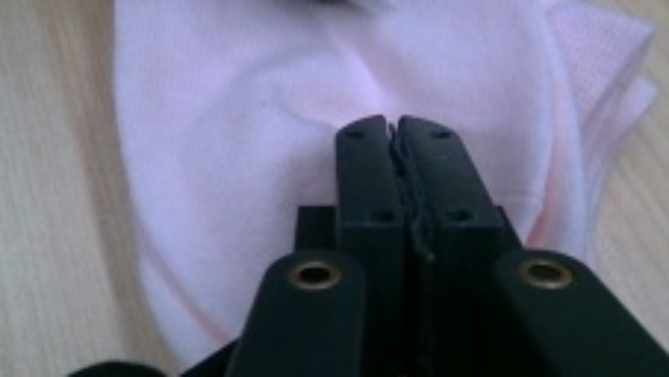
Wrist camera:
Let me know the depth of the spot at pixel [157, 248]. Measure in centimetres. 9.1
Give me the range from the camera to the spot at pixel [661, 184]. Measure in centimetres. 13.1
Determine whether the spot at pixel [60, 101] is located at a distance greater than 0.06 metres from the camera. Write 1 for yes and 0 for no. 1
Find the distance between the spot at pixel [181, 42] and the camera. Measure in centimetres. 10.6
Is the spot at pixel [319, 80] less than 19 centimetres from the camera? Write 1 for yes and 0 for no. 1
